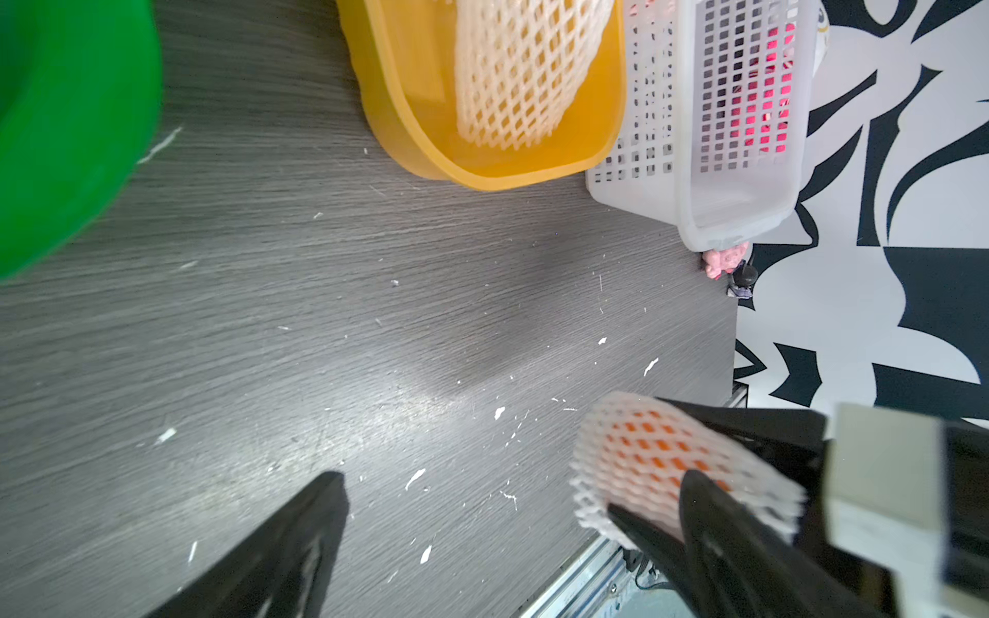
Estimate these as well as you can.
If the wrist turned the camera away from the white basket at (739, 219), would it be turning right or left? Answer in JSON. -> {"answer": "left"}
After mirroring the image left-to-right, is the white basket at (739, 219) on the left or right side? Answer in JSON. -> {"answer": "left"}
